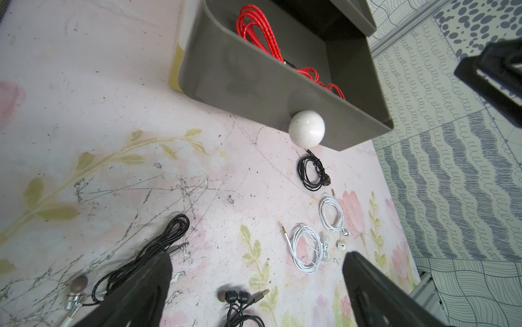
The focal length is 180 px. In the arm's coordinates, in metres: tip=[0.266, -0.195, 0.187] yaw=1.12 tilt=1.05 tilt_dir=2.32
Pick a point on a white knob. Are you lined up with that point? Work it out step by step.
White knob: pixel (307, 129)
Going straight down, the gripper lands at: (183, 261)
Offset right in the image ~ 0.038 m
Offset up in the image ~ 0.085 m
Image right, in the arm's axes = (cos(yaw), sin(yaw)) = (cos(1.12), sin(1.12)) = (0.436, 0.900)
Image up, in the arm's axes = (-sin(yaw), cos(yaw)) = (-0.900, 0.436)
Move = offset right * image right + offset up * image up = 0.038 * (0.436, 0.900) + 0.085 * (-0.900, 0.436) = (-0.060, 0.071) m
New position = tip + move = (0.266, -0.195) + (-0.060, 0.071) = (0.206, -0.124) m
Length of the move = sqrt((-0.060)**2 + 0.071**2) = 0.093 m
Lined up (within 0.02 m)? 0.093 >= 0.02, so no
